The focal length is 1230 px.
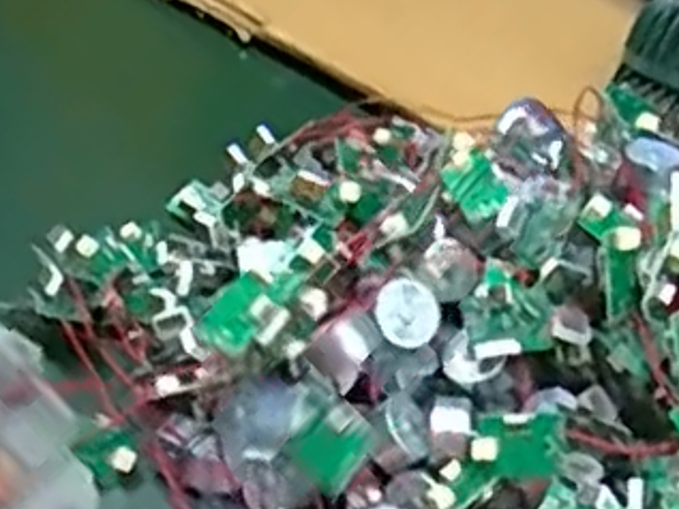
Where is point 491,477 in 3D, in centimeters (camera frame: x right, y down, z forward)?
(4.9, 7.1, 39.4)

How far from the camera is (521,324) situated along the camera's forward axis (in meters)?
0.404

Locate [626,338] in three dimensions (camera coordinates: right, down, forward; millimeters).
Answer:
(94, 28, 400)

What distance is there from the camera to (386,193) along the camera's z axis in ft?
1.497

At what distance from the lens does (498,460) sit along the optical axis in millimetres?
393

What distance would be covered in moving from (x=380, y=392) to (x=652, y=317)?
97 millimetres

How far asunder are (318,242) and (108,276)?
0.127m

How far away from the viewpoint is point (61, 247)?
0.508 m

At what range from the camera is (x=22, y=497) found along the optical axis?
273 mm

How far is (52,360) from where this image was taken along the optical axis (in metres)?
0.503

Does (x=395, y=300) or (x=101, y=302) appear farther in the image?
(x=101, y=302)

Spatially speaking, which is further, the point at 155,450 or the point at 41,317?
the point at 41,317

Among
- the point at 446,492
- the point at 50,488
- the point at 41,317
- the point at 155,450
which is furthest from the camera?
the point at 41,317

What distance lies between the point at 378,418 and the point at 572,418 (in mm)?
69

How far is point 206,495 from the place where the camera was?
437mm

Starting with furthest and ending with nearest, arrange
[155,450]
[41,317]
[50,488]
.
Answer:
[41,317] → [155,450] → [50,488]

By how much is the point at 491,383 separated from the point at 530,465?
0.132ft

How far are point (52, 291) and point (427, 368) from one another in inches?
6.27

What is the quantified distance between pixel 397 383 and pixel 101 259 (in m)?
0.157

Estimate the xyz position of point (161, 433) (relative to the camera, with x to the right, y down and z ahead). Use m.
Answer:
(-0.063, 0.064, 0.450)

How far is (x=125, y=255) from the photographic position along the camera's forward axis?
0.523 m

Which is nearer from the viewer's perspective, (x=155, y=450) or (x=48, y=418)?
(x=48, y=418)

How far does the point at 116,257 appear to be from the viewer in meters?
0.523
